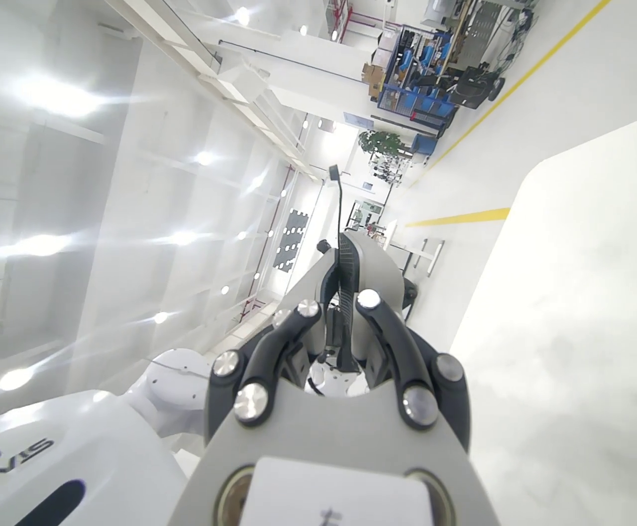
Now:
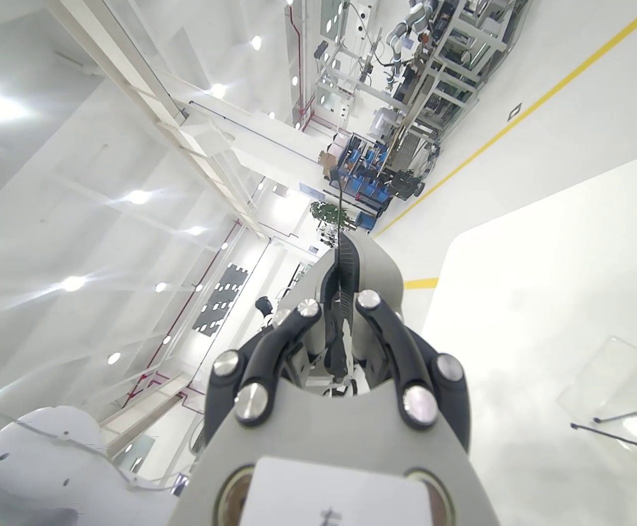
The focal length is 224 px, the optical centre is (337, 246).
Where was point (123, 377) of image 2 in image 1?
[234, 303]
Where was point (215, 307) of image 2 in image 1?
[286, 248]
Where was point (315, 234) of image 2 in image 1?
[368, 169]
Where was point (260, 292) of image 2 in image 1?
[321, 234]
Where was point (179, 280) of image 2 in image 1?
[255, 228]
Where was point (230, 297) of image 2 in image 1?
[297, 239]
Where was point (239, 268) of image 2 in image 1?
[299, 212]
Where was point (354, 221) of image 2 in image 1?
[410, 147]
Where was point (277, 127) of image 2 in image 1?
[312, 46]
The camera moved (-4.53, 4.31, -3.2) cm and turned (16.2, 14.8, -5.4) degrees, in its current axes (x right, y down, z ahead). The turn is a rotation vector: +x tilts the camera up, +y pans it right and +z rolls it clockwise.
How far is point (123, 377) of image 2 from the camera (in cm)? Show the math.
Same point in image 1: (234, 303)
Lens distortion: small
Corrected for the turn = (234, 303) rotated by (-16.2, -14.8, 5.4) degrees = (120, 381)
Disparity in y = 381 − 377 = 4 px, too small to triangulate
Depth ≈ 526.4 cm
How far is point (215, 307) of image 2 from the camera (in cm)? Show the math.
Same point in image 1: (286, 248)
Lens distortion: small
Corrected for the turn = (286, 248) rotated by (-16.2, -14.8, 5.4) degrees = (212, 308)
Disparity in x = 212 − 215 = -3 px, too small to triangulate
Depth ≈ 678.4 cm
